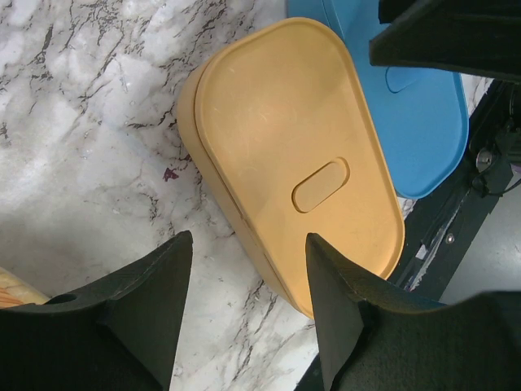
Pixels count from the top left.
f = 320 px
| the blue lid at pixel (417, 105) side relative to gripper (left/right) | right |
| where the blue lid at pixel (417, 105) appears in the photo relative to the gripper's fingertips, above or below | above |
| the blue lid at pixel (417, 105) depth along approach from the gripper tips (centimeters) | 12.2 |
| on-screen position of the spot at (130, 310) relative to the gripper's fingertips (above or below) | below |
